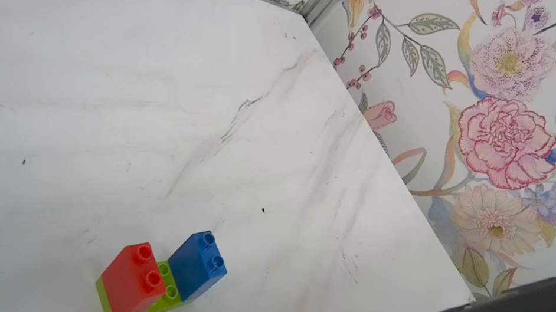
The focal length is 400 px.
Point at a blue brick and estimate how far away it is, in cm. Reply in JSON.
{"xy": [198, 268], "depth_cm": 26.6}
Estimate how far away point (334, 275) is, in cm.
42.4
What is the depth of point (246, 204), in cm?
39.1
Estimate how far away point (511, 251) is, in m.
0.663
